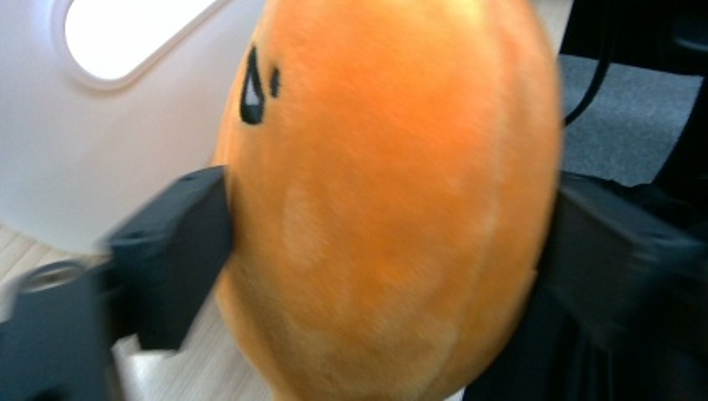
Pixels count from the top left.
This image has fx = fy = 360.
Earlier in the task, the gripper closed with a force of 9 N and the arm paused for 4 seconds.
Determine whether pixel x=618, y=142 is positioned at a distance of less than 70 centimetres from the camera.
No.
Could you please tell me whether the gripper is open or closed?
Open
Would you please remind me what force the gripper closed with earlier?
The gripper closed with a force of 9 N.
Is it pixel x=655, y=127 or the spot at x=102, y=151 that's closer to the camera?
The spot at x=102, y=151.
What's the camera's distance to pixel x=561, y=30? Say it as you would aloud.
Twenty-nine centimetres.
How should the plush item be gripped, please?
Gently, with a light squeeze
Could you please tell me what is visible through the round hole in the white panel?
The hole in the white panel is elongated with rounded ends rather than round, and only bright white shows through it.
